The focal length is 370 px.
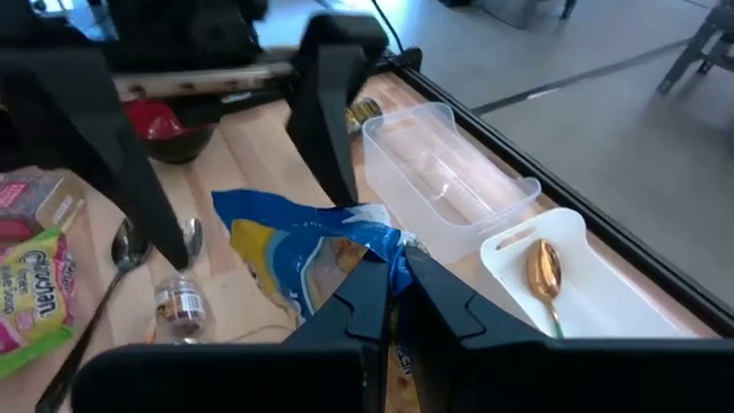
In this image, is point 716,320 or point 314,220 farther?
point 716,320

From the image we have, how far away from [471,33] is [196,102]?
320.3cm

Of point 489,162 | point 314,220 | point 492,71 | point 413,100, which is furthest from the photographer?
point 492,71

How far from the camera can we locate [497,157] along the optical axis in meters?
0.58

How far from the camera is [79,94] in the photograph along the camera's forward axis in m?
0.12

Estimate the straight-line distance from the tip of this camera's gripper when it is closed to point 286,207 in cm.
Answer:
5.2

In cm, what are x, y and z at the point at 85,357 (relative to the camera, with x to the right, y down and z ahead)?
(-25.4, 13.8, 33.7)

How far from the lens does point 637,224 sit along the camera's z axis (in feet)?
5.53

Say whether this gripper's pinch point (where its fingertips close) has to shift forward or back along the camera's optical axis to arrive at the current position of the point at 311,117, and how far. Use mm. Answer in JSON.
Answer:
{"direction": "forward", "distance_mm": 76}

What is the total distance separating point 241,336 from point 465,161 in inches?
15.27

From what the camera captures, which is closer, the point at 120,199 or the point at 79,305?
the point at 120,199

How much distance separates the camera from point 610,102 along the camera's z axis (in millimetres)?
2366

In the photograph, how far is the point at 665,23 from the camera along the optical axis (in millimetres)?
3292

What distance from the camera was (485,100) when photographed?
2.29 metres

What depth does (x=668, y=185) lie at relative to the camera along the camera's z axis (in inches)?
73.65

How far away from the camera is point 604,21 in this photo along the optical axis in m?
3.28

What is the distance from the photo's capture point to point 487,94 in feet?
7.66

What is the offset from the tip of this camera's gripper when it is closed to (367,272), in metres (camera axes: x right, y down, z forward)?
(-0.010, -0.003, -0.020)

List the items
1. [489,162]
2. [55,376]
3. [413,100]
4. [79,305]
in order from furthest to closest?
[413,100] > [489,162] > [79,305] > [55,376]

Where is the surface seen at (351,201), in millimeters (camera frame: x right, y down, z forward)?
(-6, -2, 170)

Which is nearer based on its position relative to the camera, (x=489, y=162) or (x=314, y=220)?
(x=314, y=220)

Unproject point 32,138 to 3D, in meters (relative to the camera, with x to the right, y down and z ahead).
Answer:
(-0.117, -0.024, 0.131)

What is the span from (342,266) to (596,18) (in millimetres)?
4170

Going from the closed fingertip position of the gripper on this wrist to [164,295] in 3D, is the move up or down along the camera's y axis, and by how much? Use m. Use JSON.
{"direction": "down", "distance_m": 0.063}

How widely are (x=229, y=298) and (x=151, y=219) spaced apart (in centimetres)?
28.7

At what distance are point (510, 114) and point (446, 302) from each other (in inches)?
92.67

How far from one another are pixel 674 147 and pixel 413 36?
184.3 centimetres
